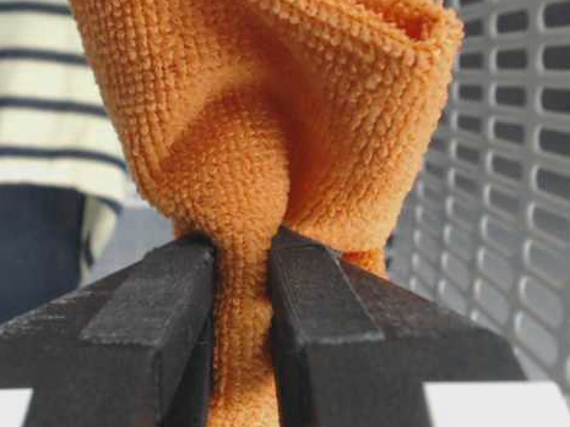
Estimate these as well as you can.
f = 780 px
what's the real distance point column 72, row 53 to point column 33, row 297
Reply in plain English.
Approximately 11.8 centimetres.
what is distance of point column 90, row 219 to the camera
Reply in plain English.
The camera is 39.4 centimetres from point column 90, row 219.
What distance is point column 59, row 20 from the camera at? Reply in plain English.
Somewhere near 35.5 centimetres.
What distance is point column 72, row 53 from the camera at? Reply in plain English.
The depth is 36.0 centimetres.
